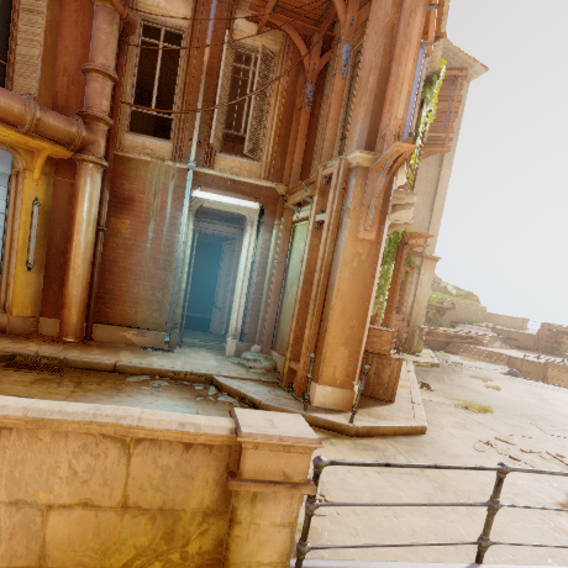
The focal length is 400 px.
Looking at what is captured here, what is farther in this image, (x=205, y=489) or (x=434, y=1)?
(x=434, y=1)

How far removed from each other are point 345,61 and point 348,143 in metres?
1.71

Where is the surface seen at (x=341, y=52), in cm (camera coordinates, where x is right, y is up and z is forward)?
(108, 444, 831)

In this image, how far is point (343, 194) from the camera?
7.39 metres

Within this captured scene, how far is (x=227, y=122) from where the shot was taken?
1722cm

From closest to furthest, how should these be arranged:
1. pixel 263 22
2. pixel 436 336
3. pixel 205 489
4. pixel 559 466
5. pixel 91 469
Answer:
pixel 91 469
pixel 205 489
pixel 559 466
pixel 263 22
pixel 436 336

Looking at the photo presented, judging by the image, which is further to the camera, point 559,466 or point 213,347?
point 213,347

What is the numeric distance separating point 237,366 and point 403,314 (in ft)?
37.7

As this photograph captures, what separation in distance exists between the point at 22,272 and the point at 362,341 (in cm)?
753

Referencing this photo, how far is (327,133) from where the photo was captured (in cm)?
830

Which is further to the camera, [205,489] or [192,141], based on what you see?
[192,141]

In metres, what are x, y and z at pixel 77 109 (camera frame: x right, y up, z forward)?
(-4.65, 3.86, 8.97)

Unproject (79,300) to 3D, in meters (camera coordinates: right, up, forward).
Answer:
(-4.59, -0.40, 8.54)

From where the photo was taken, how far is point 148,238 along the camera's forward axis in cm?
951

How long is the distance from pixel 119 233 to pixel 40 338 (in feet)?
9.82

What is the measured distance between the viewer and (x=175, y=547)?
2694 mm

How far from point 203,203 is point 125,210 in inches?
75.1

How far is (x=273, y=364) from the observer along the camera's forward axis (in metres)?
9.46

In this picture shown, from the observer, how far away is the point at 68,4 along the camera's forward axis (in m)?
8.90

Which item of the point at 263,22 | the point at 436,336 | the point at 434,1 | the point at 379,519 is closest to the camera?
the point at 379,519

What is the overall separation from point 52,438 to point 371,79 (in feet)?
24.9

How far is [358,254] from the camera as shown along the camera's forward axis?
285 inches

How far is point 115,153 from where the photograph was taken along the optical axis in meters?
9.28
